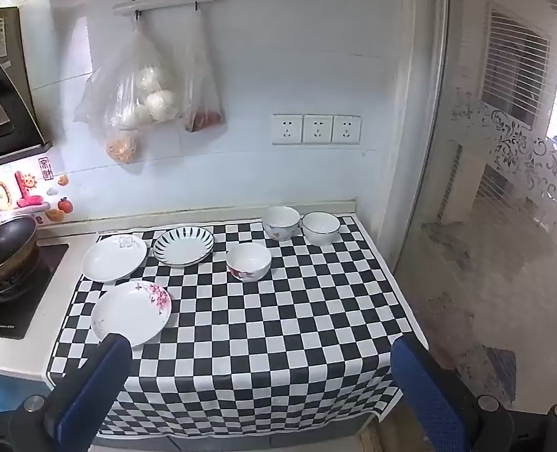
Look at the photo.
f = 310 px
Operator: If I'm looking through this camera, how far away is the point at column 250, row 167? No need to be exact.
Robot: The point at column 250, row 167 sits about 100 cm away.
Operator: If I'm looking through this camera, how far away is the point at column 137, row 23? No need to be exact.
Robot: The point at column 137, row 23 sits about 65 cm away.
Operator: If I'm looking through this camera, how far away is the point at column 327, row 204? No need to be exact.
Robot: The point at column 327, row 204 sits about 112 cm away.
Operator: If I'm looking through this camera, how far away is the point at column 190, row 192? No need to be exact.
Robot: The point at column 190, row 192 sits about 100 cm away.
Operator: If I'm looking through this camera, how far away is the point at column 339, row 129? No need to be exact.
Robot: The point at column 339, row 129 sits about 98 cm away.
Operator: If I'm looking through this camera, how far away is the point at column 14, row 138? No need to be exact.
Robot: The point at column 14, row 138 sits about 67 cm away.
